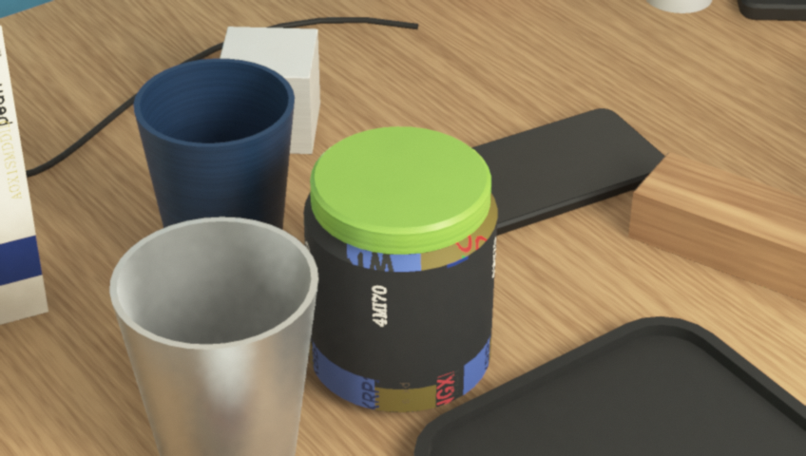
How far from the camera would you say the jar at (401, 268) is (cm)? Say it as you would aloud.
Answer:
Seventy-three centimetres.
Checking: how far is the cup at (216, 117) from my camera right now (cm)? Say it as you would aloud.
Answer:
Eighty-six centimetres.
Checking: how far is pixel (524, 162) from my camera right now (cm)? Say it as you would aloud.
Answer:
Ninety-four centimetres.
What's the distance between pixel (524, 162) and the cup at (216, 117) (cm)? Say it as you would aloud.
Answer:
Eighteen centimetres.
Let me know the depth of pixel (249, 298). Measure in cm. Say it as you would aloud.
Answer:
Seventy-six centimetres.
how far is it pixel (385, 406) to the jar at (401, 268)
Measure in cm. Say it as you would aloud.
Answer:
Eight centimetres.
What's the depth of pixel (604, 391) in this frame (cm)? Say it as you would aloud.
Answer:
Eighty centimetres.
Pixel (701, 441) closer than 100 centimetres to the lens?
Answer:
Yes.
